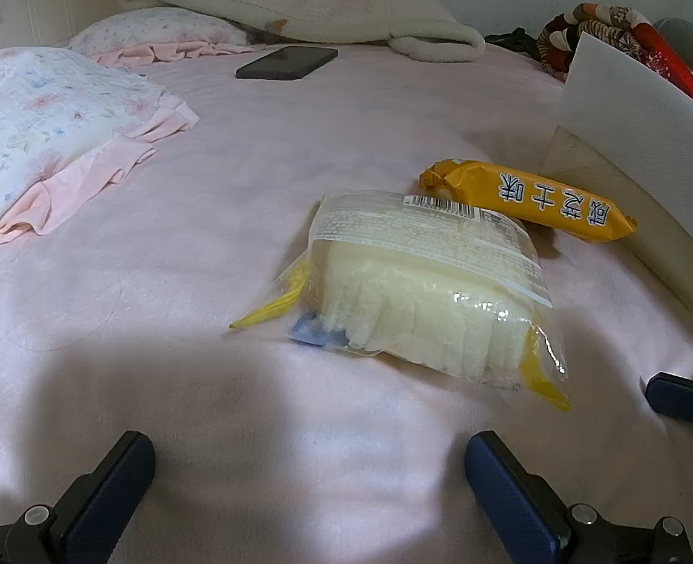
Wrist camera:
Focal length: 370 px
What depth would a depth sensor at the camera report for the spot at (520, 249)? 139 mm.
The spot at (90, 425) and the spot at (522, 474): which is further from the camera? The spot at (90, 425).
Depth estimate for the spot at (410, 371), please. 131 mm.
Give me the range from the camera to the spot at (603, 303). 164 mm.
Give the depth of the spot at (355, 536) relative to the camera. 89 mm.
